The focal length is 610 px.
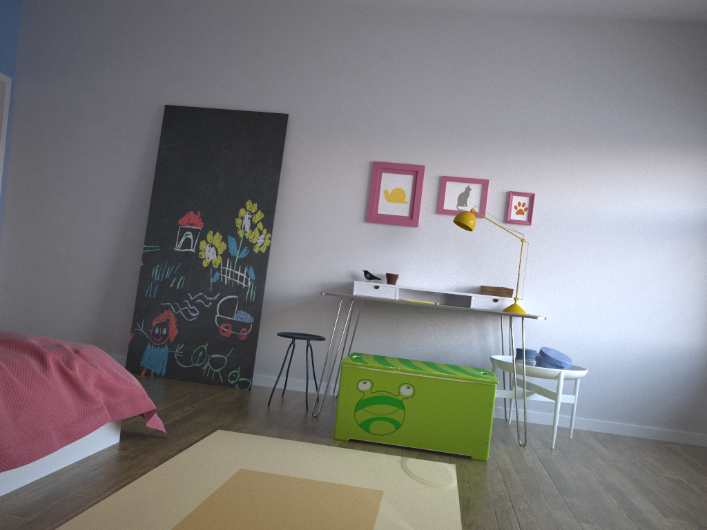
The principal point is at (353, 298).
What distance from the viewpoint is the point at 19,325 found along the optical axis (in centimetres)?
481

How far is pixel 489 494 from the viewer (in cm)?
258

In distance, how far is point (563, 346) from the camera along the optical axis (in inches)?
167

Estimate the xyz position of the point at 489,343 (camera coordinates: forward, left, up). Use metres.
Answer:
(4.31, -0.96, -0.32)

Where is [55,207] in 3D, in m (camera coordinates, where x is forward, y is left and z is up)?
(4.76, 2.32, 0.71)

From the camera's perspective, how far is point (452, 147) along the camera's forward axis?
4.34 meters

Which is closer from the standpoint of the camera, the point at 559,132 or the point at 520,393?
the point at 520,393

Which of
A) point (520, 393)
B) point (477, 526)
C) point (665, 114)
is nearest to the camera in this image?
point (477, 526)

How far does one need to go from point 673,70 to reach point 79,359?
4.09m

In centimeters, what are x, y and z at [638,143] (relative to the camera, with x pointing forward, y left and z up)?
(417, -195, 106)

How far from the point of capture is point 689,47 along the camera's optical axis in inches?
162

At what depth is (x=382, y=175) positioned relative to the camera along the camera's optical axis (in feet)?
14.4

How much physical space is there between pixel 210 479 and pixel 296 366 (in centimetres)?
215

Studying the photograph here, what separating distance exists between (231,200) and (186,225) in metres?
0.38

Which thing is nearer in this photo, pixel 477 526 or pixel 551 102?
pixel 477 526

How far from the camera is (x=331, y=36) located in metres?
4.46

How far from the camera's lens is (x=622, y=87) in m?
4.19

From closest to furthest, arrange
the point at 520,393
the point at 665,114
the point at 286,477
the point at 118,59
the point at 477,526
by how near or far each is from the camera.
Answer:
the point at 477,526, the point at 286,477, the point at 520,393, the point at 665,114, the point at 118,59

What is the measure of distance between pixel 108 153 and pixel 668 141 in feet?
13.3

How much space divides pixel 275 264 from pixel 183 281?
67cm

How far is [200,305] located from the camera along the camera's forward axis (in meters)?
4.42

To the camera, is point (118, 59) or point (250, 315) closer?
point (250, 315)

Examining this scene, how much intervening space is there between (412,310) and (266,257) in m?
1.12
